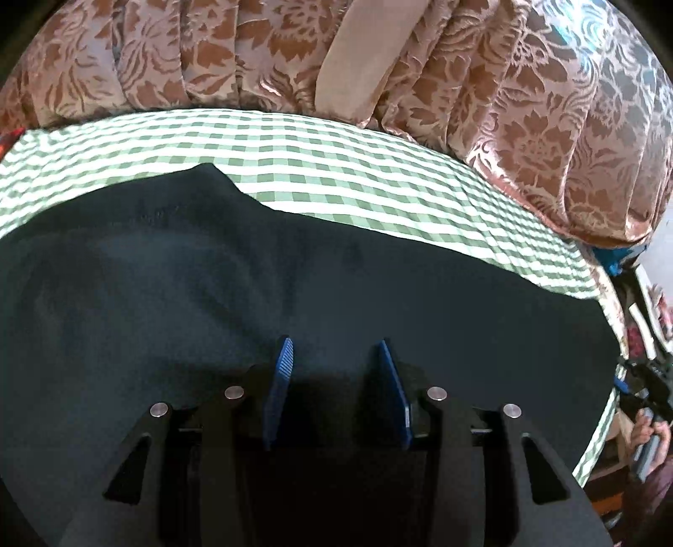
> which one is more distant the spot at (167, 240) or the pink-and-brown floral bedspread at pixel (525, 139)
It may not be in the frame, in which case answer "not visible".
The pink-and-brown floral bedspread at pixel (525, 139)
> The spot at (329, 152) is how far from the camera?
~10 inches
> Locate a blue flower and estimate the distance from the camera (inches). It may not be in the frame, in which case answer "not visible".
not visible
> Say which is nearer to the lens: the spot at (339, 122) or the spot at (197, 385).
The spot at (197, 385)
